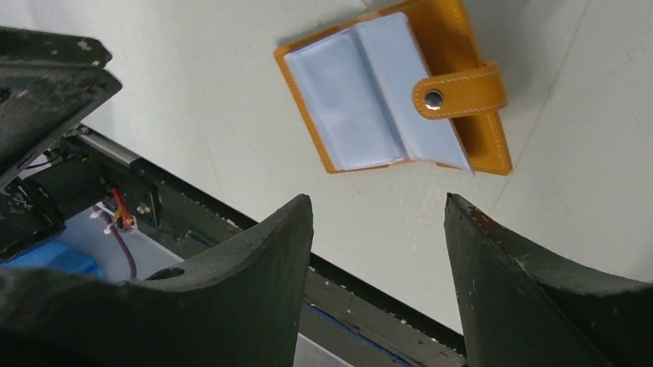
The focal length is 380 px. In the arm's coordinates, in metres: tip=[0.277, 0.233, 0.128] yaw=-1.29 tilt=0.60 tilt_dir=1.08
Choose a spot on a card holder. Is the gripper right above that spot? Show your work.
Card holder: pixel (458, 96)
Spot straight below the gripper: (443, 125)
Gap right in the image ≈ 0.013 m
Gap up in the image ≈ 0.026 m
Image right, in the arm's axes = (cos(yaw), sin(yaw)) = (cos(-1.29), sin(-1.29)) = (0.277, -0.961)
Image up, in the arm's axes = (-sin(yaw), cos(yaw)) = (0.961, 0.277)
Move = gap right × image right + gap up × image up = 0.013 × (0.277, -0.961) + 0.026 × (0.961, 0.277) = (0.029, -0.005) m
Target = tip + move = (0.277, 0.233) + (0.029, -0.005) = (0.306, 0.228) m
Distance to move = √(0.029² + (-0.005)²) = 0.029 m
Lined up (within 0.02 m)? 0.029 ≥ 0.02, so no
